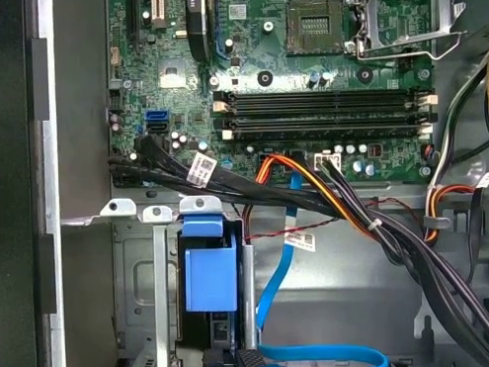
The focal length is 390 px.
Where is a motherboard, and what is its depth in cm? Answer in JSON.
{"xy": [237, 67], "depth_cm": 29.9}
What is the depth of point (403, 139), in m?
0.295
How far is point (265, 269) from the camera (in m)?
0.321
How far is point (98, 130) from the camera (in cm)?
27.3
